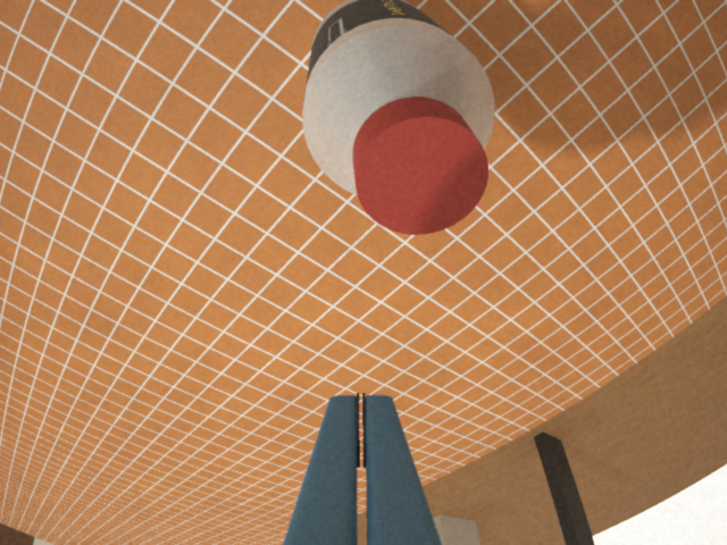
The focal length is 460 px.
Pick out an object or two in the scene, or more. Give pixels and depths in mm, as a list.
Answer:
- bottle (399, 115): 92 mm

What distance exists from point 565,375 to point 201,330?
0.965 ft

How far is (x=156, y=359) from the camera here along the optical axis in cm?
30.9

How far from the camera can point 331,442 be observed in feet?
0.280

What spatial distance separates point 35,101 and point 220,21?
0.107 meters

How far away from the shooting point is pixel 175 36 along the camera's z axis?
0.562ft

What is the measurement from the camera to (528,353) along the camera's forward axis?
1.099 ft

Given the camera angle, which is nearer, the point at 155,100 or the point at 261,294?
the point at 155,100

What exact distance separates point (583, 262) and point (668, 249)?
0.238 feet

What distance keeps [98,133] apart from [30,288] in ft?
0.456

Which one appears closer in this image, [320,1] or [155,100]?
[320,1]

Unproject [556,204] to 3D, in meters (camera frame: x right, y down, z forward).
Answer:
(0.110, -0.039, 0.245)

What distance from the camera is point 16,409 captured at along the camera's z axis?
35.4 centimetres

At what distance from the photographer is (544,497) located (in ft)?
7.911

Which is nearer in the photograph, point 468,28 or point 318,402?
point 468,28

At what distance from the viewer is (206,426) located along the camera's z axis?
0.372m

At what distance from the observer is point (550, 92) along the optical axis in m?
0.200

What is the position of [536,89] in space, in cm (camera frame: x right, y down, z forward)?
(8.4, -8.9, 19.9)
